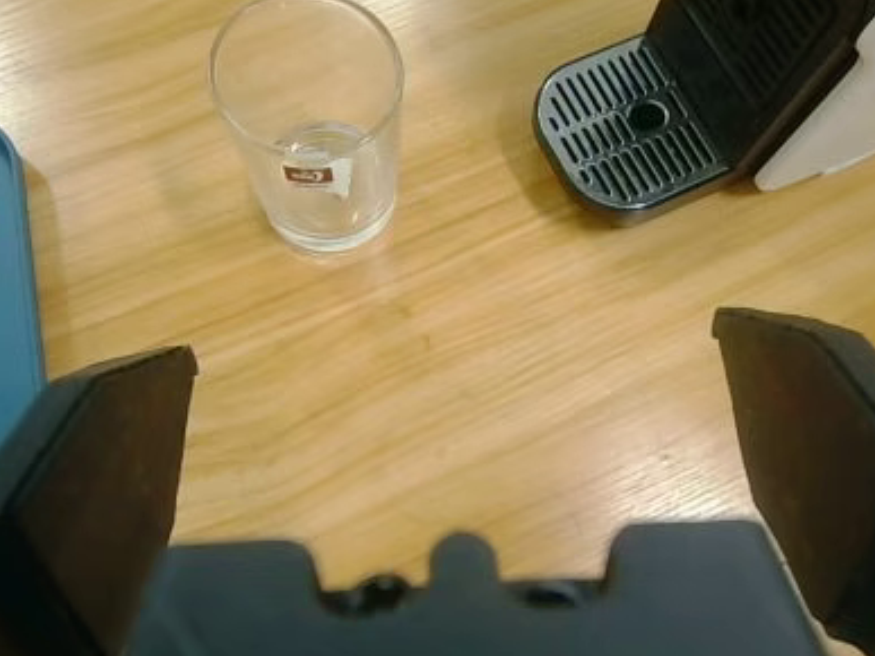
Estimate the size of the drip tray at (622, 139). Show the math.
Actual size ≈ 8.2 cm
Opposite edges: (577, 62), (664, 202)
Size in pixels = √((664 − 577)² + (202 − 62)²) = 165 px
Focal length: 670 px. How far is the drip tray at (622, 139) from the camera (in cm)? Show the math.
Depth = focal length × actual size / size in pixels = 670 × 8.2 / 165 = 33.3 cm
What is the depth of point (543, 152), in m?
0.321
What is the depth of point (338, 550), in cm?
28.6
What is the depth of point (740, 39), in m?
0.279
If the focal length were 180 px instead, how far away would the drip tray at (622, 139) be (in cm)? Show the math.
Depth = focal length × actual size / size in pixels = 180 × 8.2 / 165 = 8.9 cm
